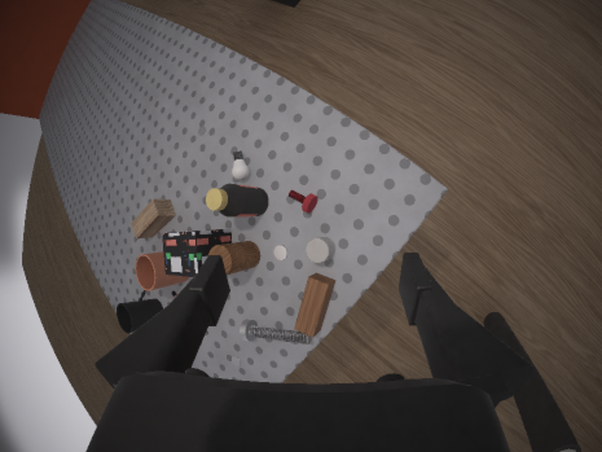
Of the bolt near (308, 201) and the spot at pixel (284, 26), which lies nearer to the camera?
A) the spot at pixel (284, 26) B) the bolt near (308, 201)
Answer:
B) the bolt near (308, 201)
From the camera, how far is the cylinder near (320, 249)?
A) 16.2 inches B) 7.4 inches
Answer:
A) 16.2 inches
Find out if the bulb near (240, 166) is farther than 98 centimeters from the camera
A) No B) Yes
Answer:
A) No
